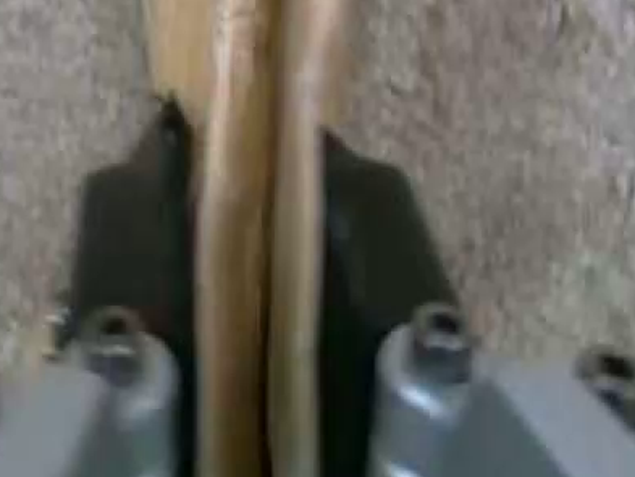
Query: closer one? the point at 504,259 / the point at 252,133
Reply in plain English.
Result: The closer one is the point at 252,133.
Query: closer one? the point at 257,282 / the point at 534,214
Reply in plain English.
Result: The closer one is the point at 257,282.
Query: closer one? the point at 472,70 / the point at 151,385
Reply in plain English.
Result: The closer one is the point at 151,385.
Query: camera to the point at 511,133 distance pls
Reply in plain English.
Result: I'd estimate 15.7cm.
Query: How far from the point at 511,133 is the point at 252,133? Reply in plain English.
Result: It's about 6.0cm.
